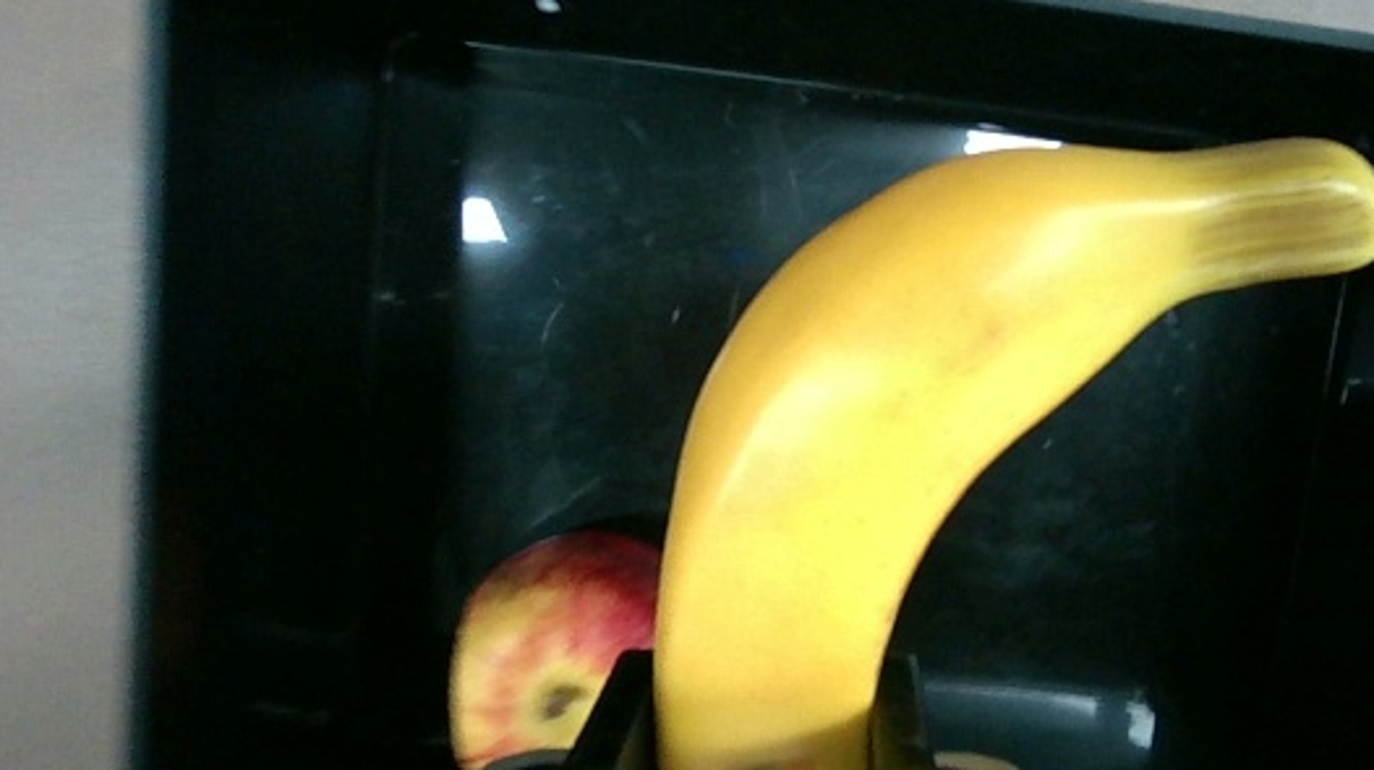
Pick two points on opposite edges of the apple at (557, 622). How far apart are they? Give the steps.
True size ≈ 7.2 cm
Opposite edges: (454, 754), (626, 536)
Apparent size = sqrt((626 - 454)^2 + (754 - 536)^2) = 278 px
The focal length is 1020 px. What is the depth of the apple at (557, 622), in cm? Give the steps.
Depth = focal length * true size / apparent size = 1020 * 7.2 / 278 = 26.4 cm
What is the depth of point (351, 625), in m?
0.313
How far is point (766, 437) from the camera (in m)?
0.123
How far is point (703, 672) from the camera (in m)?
0.129
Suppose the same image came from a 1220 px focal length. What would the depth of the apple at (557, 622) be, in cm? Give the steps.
Depth = focal length * true size / apparent size = 1220 * 7.2 / 278 = 31.6 cm
